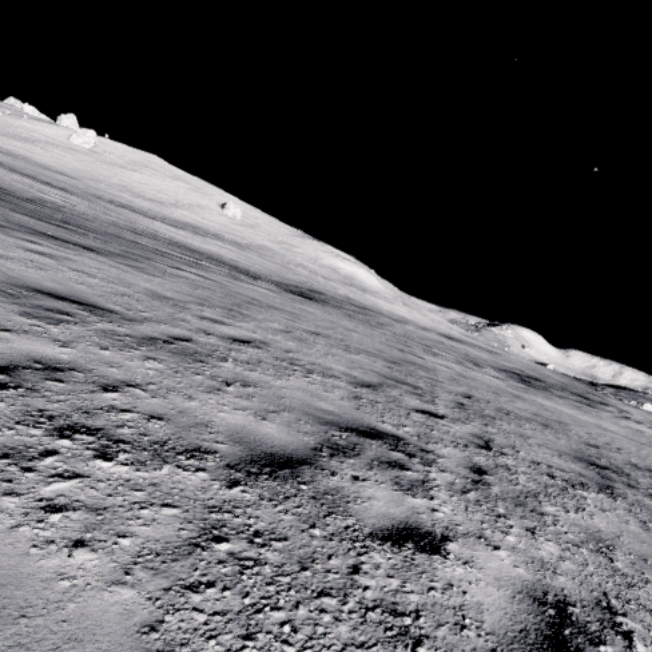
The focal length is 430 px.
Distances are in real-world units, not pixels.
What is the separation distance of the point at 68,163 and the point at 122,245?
2222 inches

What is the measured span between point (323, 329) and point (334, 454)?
8.83 m

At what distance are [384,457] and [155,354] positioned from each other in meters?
2.71

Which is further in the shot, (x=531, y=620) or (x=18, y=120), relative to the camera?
(x=18, y=120)

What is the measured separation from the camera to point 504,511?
153 inches

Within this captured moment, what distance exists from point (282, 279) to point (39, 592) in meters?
30.4

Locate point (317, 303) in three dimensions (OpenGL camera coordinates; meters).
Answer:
(-0.37, 1.00, -21.62)

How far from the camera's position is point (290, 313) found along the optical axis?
1338cm

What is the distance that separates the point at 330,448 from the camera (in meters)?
3.92

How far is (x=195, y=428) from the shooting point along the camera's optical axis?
3375 mm

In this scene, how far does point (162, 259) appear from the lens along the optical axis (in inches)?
575

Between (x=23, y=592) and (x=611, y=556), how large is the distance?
4535 mm

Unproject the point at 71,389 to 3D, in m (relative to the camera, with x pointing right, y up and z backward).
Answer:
(-1.89, -0.49, -3.30)

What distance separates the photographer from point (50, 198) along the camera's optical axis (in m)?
23.0

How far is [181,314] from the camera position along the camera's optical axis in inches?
289

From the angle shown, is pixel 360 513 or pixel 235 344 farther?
pixel 235 344

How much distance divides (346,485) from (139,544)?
1.68m

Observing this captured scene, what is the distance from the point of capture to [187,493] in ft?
8.19

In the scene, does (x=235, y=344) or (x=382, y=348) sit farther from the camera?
(x=382, y=348)

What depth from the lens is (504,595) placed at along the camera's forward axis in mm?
2526

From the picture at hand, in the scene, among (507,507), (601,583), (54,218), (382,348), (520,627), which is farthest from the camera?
(54,218)

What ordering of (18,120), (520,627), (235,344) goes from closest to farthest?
(520,627) < (235,344) < (18,120)

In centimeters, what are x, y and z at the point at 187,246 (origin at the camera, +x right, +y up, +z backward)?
(-839, 472, -2749)
